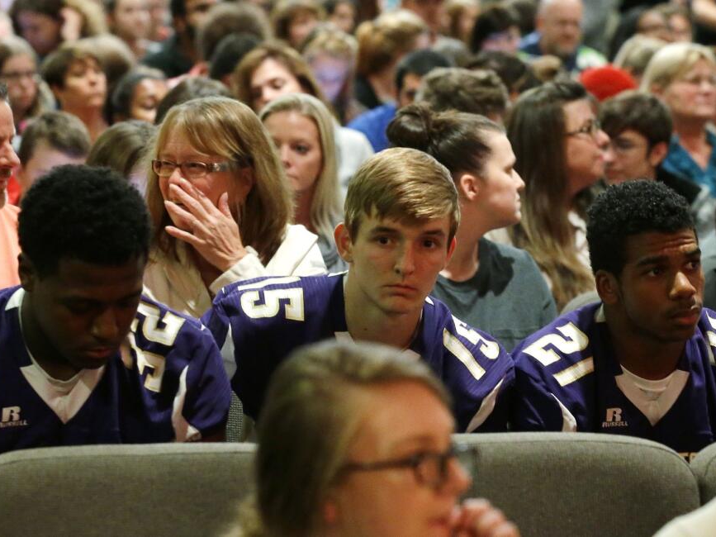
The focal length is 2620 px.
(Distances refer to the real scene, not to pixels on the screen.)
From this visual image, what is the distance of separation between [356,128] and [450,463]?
29.3ft

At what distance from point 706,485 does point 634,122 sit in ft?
19.0

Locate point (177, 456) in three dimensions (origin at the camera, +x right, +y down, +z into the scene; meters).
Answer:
(-0.34, 0.35, 4.92)

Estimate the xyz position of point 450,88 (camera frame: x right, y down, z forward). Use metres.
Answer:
(0.36, -0.70, 10.24)

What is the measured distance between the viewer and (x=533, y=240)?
918 cm

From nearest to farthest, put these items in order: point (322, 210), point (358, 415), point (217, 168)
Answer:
point (358, 415) → point (217, 168) → point (322, 210)

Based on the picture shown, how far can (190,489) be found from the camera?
16.0ft

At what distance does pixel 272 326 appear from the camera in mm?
6087

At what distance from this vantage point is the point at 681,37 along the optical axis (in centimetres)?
1863

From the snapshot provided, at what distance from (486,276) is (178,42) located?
8.70m

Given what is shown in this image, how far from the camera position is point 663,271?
6.17m

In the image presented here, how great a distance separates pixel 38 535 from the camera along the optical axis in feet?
15.6

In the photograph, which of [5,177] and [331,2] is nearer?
[5,177]

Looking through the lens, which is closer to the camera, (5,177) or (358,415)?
(358,415)

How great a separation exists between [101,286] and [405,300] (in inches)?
44.2

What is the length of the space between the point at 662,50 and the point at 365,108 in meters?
1.74

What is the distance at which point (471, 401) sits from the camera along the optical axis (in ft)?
19.5

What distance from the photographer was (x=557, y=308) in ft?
27.6

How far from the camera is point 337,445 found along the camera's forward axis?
3.44 metres

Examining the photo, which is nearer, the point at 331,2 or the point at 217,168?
the point at 217,168

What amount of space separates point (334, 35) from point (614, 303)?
804cm

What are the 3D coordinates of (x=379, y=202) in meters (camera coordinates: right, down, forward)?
(0.05, -0.15, 6.09)

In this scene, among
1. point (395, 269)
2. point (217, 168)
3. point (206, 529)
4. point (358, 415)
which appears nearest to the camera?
point (358, 415)
